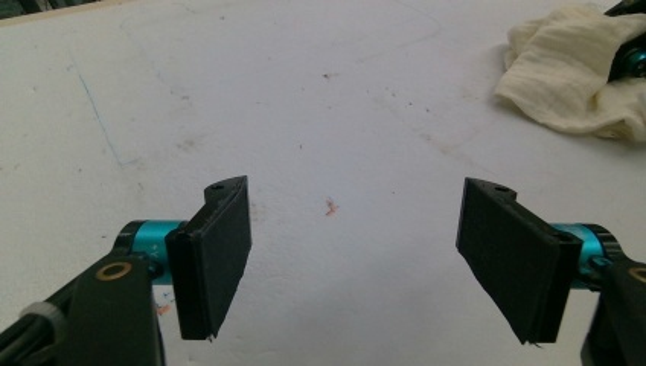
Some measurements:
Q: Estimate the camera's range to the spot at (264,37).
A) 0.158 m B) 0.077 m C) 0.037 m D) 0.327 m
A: D) 0.327 m
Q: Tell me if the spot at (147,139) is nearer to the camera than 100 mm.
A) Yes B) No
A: B) No
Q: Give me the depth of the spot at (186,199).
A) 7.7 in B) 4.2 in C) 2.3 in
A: A) 7.7 in
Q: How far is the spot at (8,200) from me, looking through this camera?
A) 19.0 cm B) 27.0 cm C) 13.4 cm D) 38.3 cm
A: A) 19.0 cm
